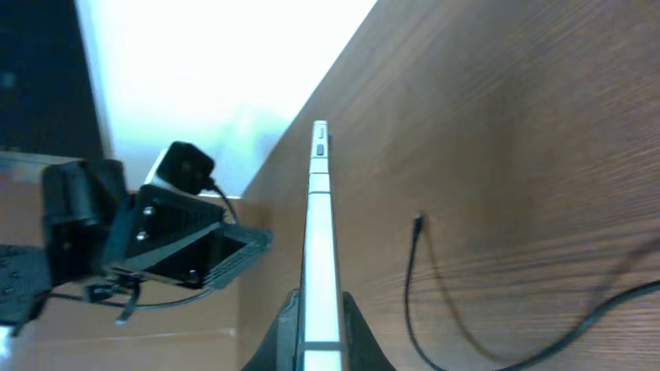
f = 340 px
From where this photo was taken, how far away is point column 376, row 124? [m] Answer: 0.450 m
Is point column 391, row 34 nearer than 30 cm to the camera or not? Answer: no
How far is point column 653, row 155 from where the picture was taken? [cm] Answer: 19.1 cm
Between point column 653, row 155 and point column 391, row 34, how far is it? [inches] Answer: 12.9 in
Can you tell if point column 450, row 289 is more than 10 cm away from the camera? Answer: yes
